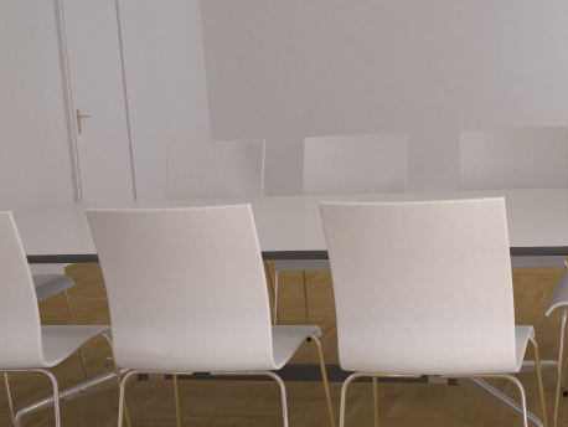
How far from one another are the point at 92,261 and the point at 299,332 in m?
0.71

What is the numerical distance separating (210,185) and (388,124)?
4428 millimetres

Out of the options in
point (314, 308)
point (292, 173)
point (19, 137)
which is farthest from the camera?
point (292, 173)

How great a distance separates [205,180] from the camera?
200 inches

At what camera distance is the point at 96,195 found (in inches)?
307

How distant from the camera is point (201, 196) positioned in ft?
16.7

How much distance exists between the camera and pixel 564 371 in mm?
4250

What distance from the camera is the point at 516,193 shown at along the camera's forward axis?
4.14m

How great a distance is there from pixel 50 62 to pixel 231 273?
471cm

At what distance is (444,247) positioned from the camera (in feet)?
8.95

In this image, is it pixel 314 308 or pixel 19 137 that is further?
pixel 19 137

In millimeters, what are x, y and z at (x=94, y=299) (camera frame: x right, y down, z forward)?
(-1060, 486, 6315)

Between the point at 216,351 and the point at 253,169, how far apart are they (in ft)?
6.76

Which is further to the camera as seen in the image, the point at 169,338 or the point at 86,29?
the point at 86,29

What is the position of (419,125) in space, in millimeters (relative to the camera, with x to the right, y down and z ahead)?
(1144, -736, 9197)

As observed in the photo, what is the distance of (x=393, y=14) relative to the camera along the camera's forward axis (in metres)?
9.12

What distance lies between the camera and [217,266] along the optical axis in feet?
9.69

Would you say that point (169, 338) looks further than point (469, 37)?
No

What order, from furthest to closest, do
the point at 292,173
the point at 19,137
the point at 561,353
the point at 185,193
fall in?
the point at 292,173, the point at 19,137, the point at 185,193, the point at 561,353

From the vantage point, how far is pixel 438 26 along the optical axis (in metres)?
9.01

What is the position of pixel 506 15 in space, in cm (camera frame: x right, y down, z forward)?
(181, -161, 882)

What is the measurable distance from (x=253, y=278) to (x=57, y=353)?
77 centimetres

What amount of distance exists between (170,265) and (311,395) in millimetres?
1435
